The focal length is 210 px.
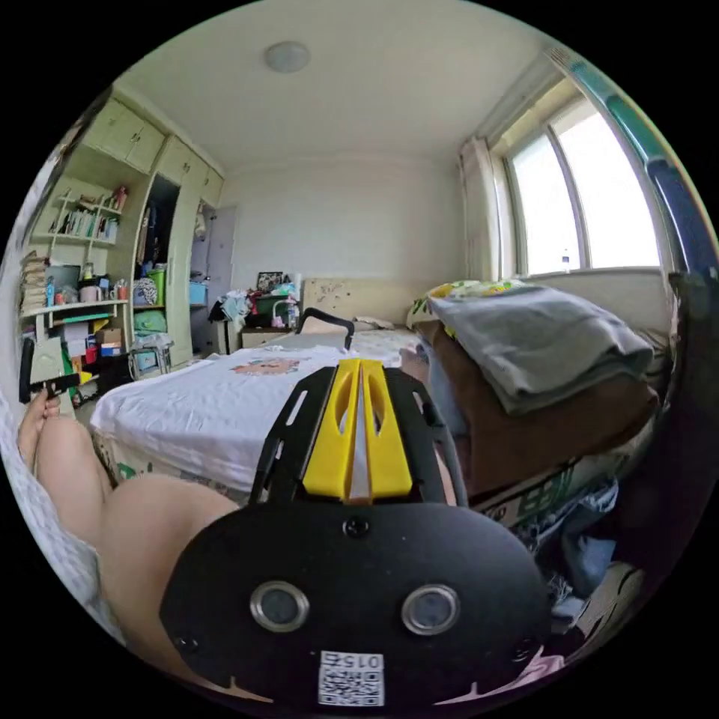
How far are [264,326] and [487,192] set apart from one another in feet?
11.075

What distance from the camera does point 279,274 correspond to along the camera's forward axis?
3072 mm

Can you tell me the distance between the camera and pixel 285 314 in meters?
2.781

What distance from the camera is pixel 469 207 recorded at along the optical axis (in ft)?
7.187

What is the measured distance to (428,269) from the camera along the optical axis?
2998 millimetres

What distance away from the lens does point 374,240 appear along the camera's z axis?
2936mm

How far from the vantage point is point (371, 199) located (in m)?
2.763

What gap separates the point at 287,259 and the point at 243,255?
84.9 cm

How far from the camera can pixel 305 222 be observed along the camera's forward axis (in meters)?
2.878

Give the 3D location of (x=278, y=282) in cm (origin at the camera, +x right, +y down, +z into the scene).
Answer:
(-130.9, -130.7, 309.7)

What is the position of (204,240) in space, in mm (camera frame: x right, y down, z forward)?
(-2815, -2237, 2819)

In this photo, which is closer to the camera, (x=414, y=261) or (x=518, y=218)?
(x=518, y=218)

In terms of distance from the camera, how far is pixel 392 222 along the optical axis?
9.351ft

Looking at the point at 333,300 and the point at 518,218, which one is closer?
the point at 518,218

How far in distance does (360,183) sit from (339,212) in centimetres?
64.9

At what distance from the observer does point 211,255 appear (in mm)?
2916

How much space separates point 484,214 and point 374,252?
168.4cm

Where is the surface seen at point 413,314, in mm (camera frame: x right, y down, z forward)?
(653, -591, 2444)

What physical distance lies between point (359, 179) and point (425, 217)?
1253 mm

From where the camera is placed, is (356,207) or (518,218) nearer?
(518,218)

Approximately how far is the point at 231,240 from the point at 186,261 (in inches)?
34.46
